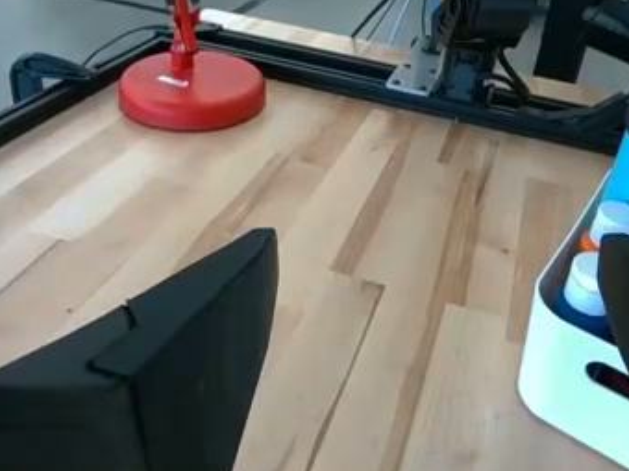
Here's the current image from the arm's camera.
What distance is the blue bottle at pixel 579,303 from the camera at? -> 0.308 metres
